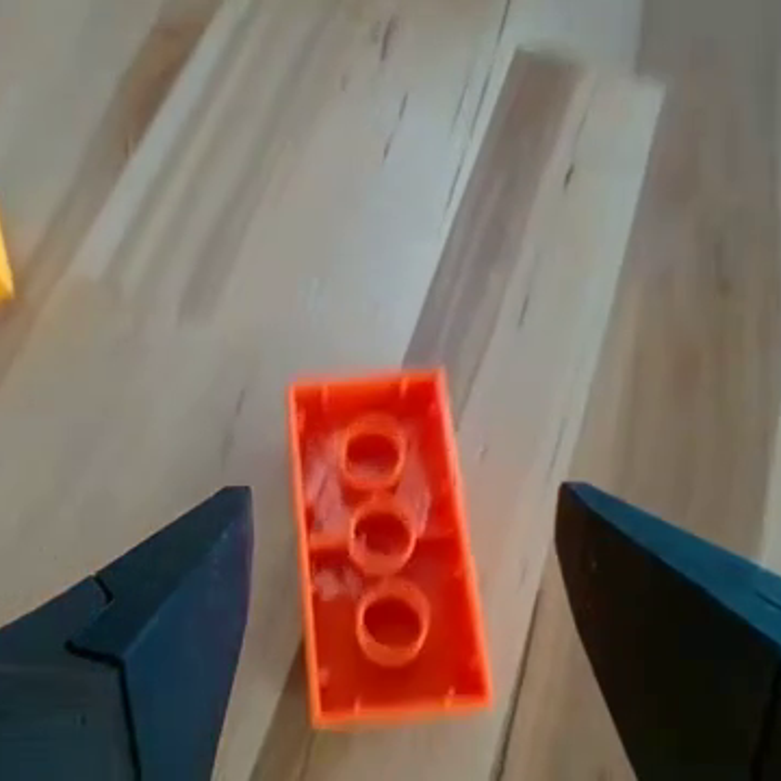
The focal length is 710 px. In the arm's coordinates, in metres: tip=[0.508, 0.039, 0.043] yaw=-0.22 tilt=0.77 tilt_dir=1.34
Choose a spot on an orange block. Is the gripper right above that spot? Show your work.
Orange block: at (391, 606)
Going straight down, the gripper lands at: (395, 548)
Gap right in the picture ≈ -0.001 m
Gap up in the picture ≈ -0.010 m
Picture right, in the arm's axes = (cos(yaw), sin(yaw)) = (cos(-0.22), sin(-0.22)) = (0.976, -0.218)
Picture up, in the arm's axes = (-sin(yaw), cos(yaw)) = (0.218, 0.976)
Move = gap right * picture right + gap up * picture up = -0.001 * (0.976, -0.218) + (-0.010) * (0.218, 0.976) = (-0.003, -0.010) m
Target = tip + move = (0.508, 0.039) + (-0.003, -0.010) = (0.505, 0.029) m
Length of the move = sqrt((-0.003)^2 + (-0.010)^2) = 0.010 m
Lined up (within 0.02 m)? 0.010 < 0.02, so yes
